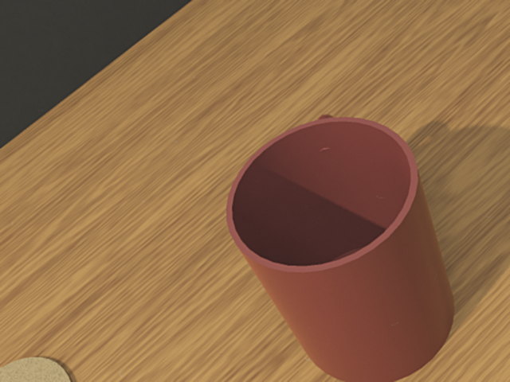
Is the point at (x=392, y=158) or is the mug at (x=331, y=217) the farther one from the camera? Answer in a sentence. That's the mug at (x=331, y=217).
Does the camera see the point at (x=170, y=10) from a shorter distance than the point at (x=313, y=366)? (yes/no) no
How far into the scene is the point at (x=349, y=269), counting from the camera? Answer in a sentence. I'd estimate 28.4 centimeters.
Is the point at (x=209, y=93) nearer the camera than the point at (x=188, y=237), or is it the reverse? Answer in a sentence. The closer one is the point at (x=188, y=237).
How far does the point at (x=313, y=366) sit from the point at (x=349, y=269)? Tell me briefly. Looks like 11.7 centimeters.
